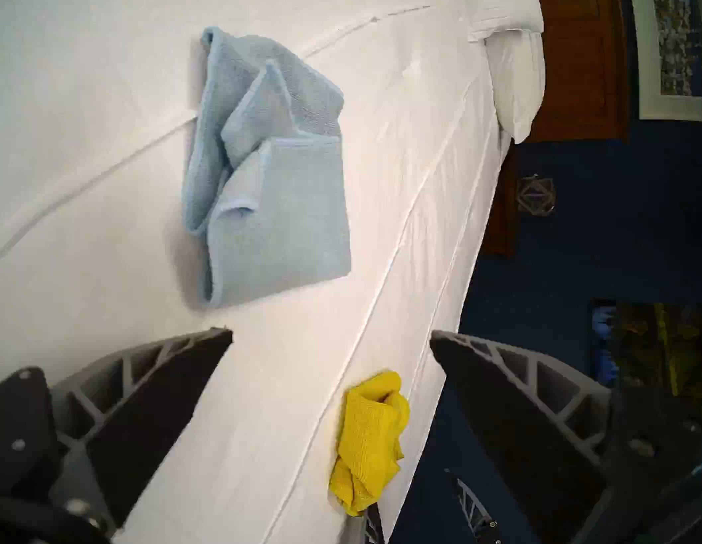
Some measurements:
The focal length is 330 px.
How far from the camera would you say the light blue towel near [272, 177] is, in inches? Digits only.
7.6
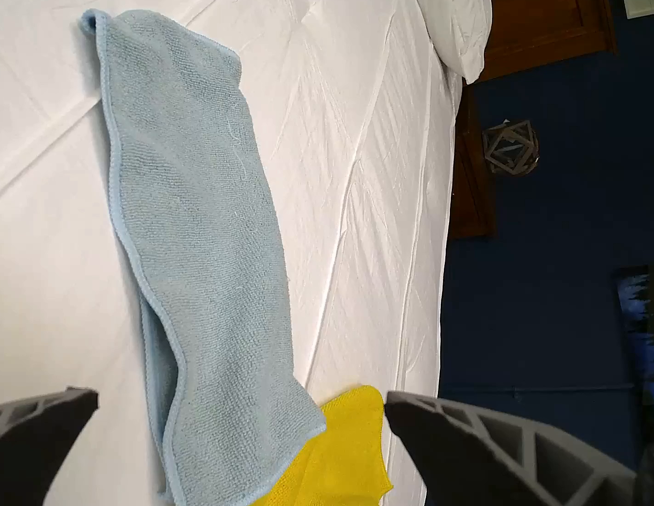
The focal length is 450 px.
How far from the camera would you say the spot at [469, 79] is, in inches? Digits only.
49.1
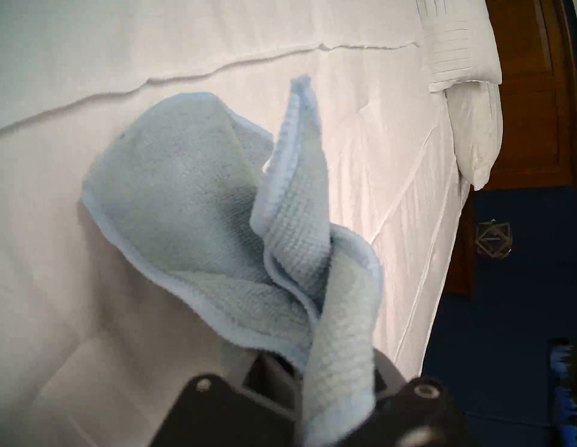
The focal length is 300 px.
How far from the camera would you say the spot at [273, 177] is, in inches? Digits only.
3.6
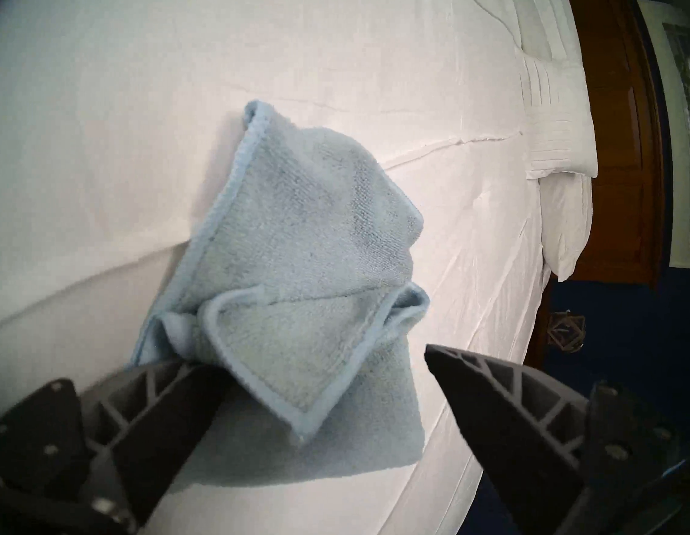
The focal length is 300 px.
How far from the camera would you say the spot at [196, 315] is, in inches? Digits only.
3.4
